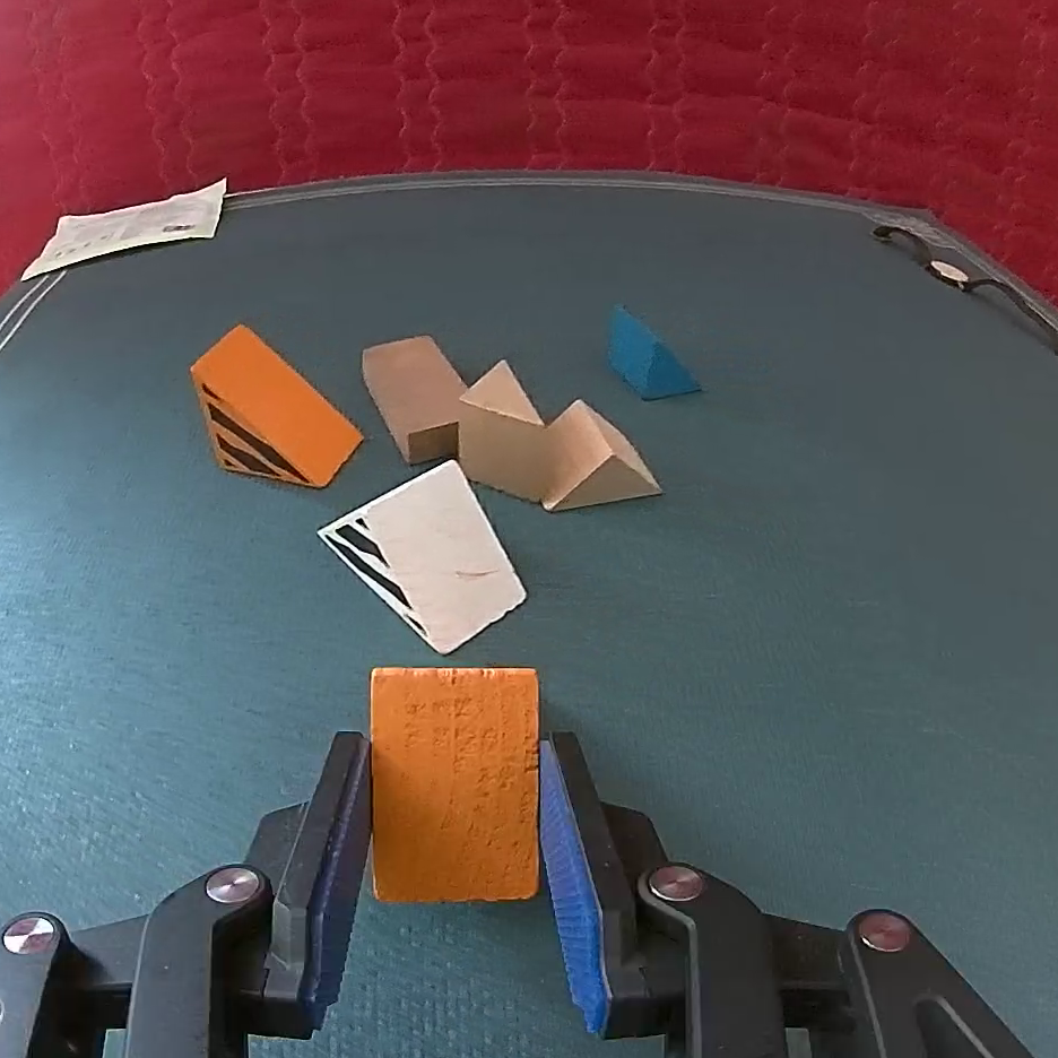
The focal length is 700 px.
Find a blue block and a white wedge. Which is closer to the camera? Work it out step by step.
Blue block: pixel (644, 355), depth ≈ 24.0 cm
White wedge: pixel (430, 556), depth ≈ 17.3 cm
Compare the depths: 17.3 < 24.0
Answer: white wedge
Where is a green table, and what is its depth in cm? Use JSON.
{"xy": [853, 681], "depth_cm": 16.2}
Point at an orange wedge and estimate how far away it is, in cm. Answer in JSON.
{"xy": [454, 782], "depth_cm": 11.7}
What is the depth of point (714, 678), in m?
0.164
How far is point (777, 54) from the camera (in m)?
0.414
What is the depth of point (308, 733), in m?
0.157
